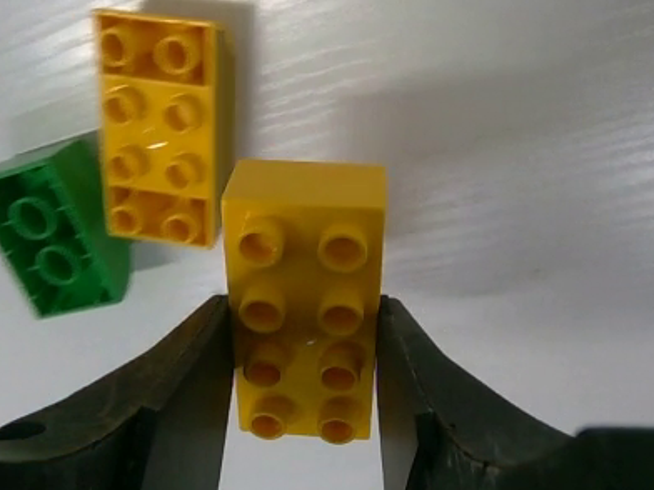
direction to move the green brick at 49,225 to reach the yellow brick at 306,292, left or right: right
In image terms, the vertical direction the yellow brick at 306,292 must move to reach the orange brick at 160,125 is up.
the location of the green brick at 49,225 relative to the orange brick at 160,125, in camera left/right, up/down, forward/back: 3.9 centimeters left, 2.6 centimeters down and 2.1 centimeters forward
